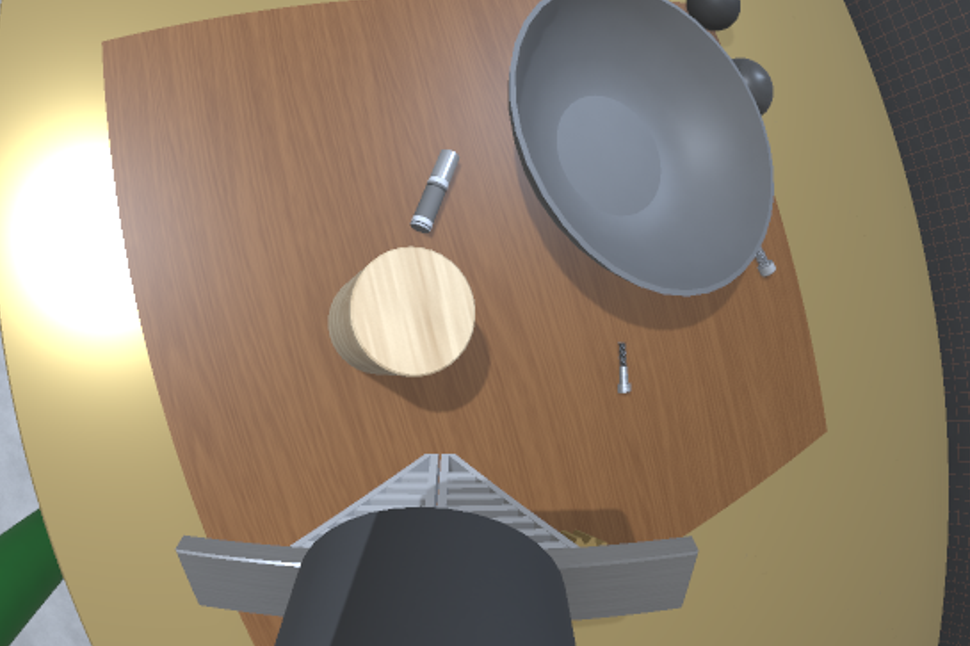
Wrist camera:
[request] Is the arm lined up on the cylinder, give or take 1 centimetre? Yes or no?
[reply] no
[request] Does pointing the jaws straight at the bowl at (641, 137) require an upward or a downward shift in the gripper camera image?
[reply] That's a move up.
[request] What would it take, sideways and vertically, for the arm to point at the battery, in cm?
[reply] The offset is 0.8 centimetres to the left and 5.7 centimetres up.
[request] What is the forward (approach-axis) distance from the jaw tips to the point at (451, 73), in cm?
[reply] 18.7 centimetres more.
